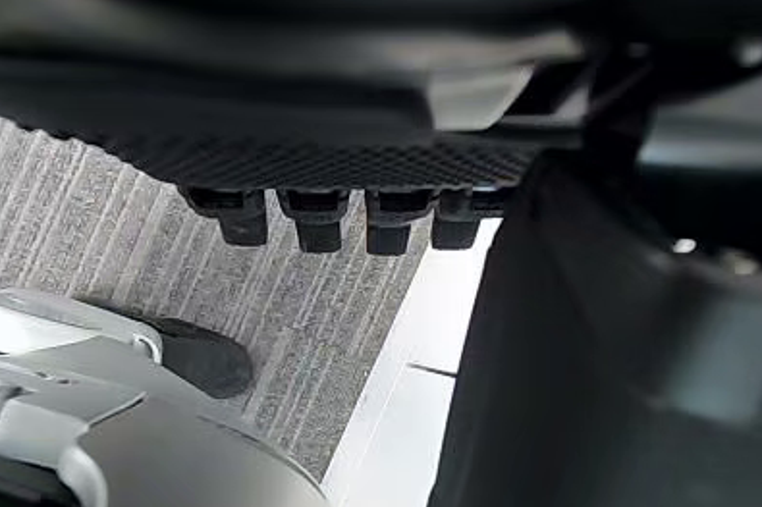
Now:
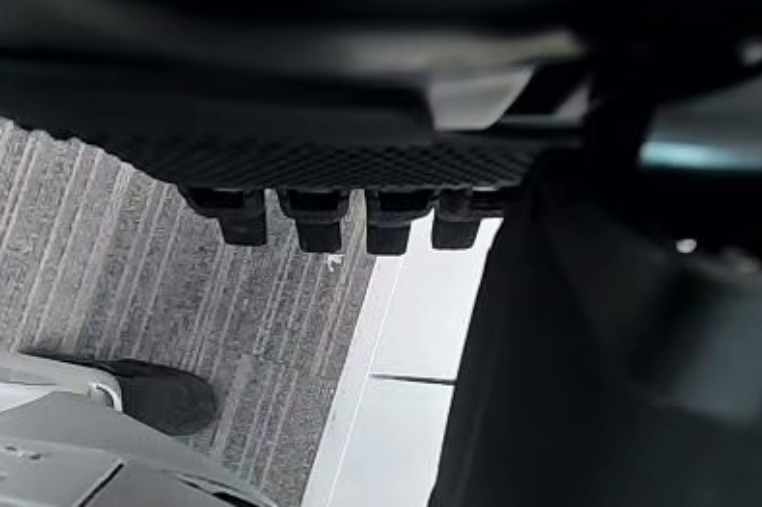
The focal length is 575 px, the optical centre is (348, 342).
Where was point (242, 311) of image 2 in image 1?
[288, 284]
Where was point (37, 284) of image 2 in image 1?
[96, 235]
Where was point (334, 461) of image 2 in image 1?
[361, 442]
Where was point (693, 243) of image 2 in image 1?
on the gripper
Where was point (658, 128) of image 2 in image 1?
on the gripper
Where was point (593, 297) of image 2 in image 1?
on the gripper
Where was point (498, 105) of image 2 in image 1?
on the gripper
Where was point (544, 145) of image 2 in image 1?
on the gripper
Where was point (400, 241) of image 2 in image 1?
on the gripper
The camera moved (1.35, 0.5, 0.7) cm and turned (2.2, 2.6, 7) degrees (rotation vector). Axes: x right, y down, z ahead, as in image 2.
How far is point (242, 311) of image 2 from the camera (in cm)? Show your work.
Match in image 1: (288, 284)
Lens distortion: small
Without the rotation = (288, 284) rotated by (-2.2, -2.6, -7) degrees = (256, 315)
Shift in x = 256 - 242 = 14 px
Pixels from centre = 256 - 348 = -92 px
Depth = (focal length * move right - pixels from centre * move ahead) / shift = (575 * 1.35 - (-92) * 0.7) / 14 = (776.25 - (-64.4)) / 14 = 840.65 / 14 = 60.0 cm
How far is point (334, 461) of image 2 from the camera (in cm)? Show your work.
Match in image 1: (361, 442)
Lens distortion: small
Without the rotation = (361, 442) rotated by (-2.2, -2.6, -7) degrees = (348, 464)
Shift in x = 348 - 334 = 14 px
Pixels from centre = 348 - 348 = 0 px
Depth = (focal length * move right - pixels from centre * move ahead) / shift = (575 * 1.35 - 0 * 0.7) / 14 = (776.25 - 0) / 14 = 776.25 / 14 = 55.4 cm
